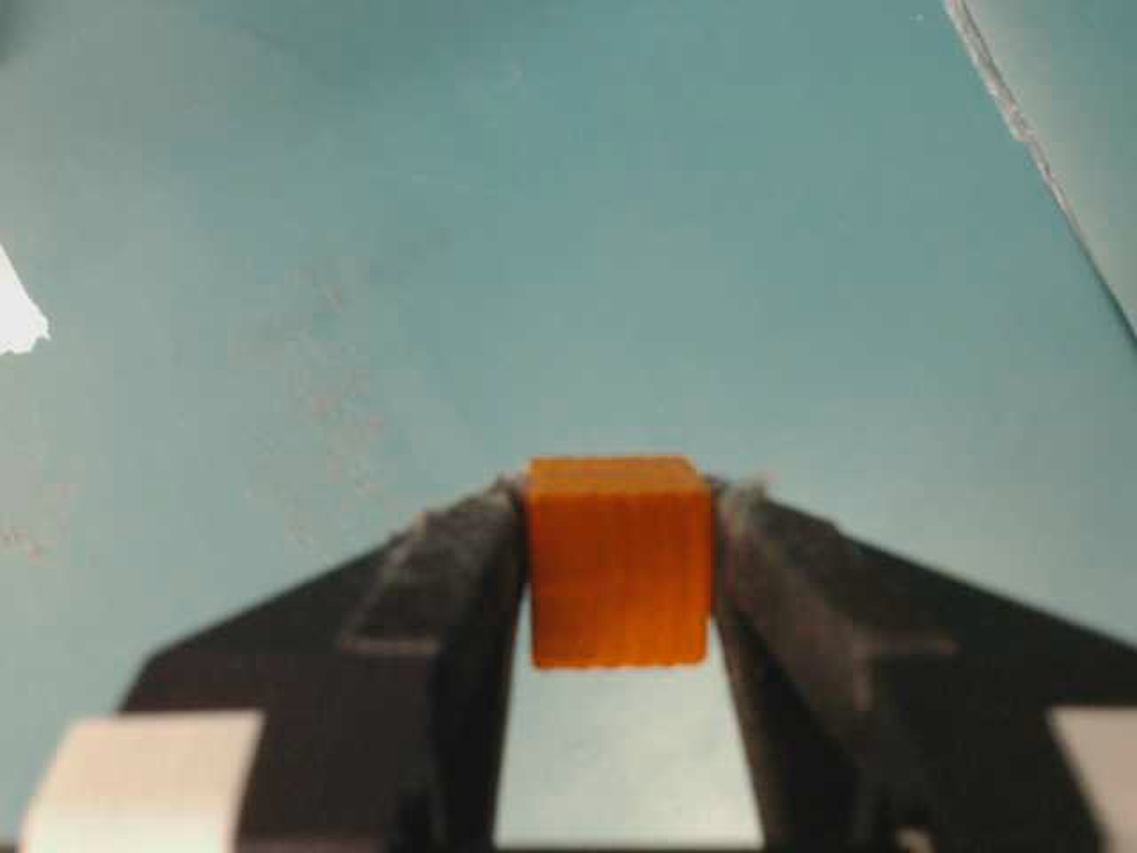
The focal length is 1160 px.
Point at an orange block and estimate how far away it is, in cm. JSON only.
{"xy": [622, 525], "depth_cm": 13.7}
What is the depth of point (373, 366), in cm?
34.9
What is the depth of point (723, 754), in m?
0.38
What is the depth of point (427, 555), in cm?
10.6
